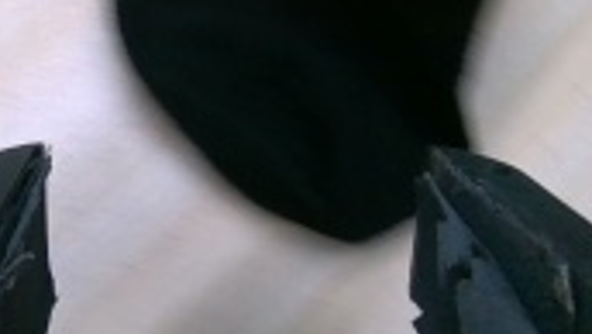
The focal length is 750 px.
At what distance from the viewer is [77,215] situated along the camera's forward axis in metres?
0.14

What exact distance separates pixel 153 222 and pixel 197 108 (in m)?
0.03

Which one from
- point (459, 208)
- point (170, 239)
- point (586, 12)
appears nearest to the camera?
point (459, 208)

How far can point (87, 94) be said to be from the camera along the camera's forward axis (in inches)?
5.87

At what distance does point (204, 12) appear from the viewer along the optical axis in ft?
0.52

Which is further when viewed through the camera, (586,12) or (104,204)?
(586,12)

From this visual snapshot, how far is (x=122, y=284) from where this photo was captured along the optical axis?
0.14 metres

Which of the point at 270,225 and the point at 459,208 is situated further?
the point at 270,225

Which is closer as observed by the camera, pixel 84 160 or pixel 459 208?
pixel 459 208

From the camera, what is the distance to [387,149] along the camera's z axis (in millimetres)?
144

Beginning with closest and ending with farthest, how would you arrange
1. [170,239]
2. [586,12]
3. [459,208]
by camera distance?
1. [459,208]
2. [170,239]
3. [586,12]

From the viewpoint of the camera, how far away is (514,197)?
8.9cm

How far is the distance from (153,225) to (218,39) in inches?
1.66

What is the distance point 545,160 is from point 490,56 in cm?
2.4

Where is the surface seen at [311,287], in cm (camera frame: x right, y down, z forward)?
(0.2, 2.2, 14.0)

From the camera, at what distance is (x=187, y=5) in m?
0.16

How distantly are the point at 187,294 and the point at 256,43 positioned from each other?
0.05 metres

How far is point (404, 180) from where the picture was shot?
0.14m

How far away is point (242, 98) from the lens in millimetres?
152

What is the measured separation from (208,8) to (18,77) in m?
0.04

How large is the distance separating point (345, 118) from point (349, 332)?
4.1cm

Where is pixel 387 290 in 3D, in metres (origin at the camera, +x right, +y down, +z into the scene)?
(0.016, 0.023, 0.141)

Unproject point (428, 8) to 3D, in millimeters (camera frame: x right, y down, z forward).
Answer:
(27, -33, 163)
